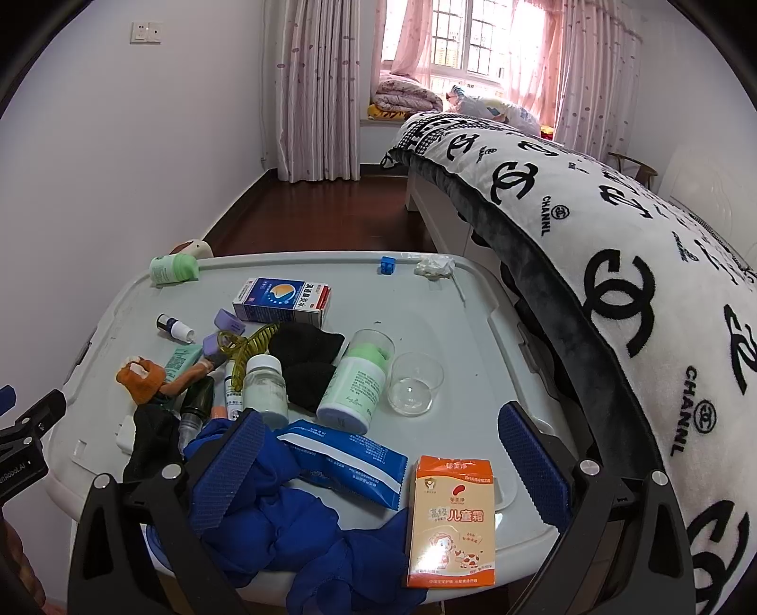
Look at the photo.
If the camera fired its flash, would the blue wipes packet near (x=345, y=461) catch less of that light than the crumpled white tissue?
[A] yes
[B] no
Answer:
[B]
To drag a selection box from the center of the crumpled white tissue to the center of the blue wipes packet near (x=345, y=461) in top-origin pixel coordinates, would the y displacement be positive or negative?
[A] positive
[B] negative
Answer:
[A]
If the gripper always grabs whichever remaining object is closest to the camera, would it grab the crumpled white tissue earlier than the blue wipes packet near (x=345, y=461)?
[A] yes
[B] no
Answer:
[B]
